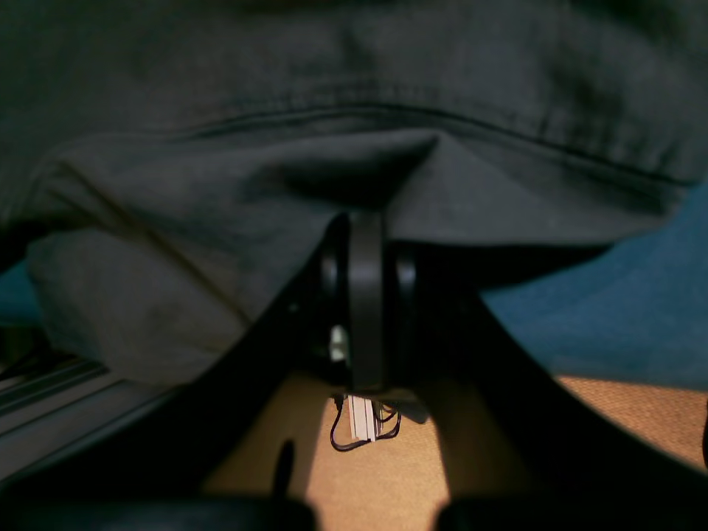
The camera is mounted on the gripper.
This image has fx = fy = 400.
<question>Which is further off, pixel (x=700, y=448) or pixel (x=24, y=435)?</question>
<answer>pixel (x=700, y=448)</answer>
<question>What's the distance to pixel (x=24, y=407) from the camera position? I need it in cm.</question>
<answer>31.5</answer>
<question>How far from the camera would you say pixel (x=422, y=498) is? I need it in cm.</question>
<answer>97.3</answer>
<question>How far does pixel (x=645, y=431) lie from the point of view of this shot? I need it in cm.</question>
<answer>74.3</answer>
<question>How much distance separates the camera from pixel (x=394, y=432)? I need it in cm.</question>
<answer>97.1</answer>
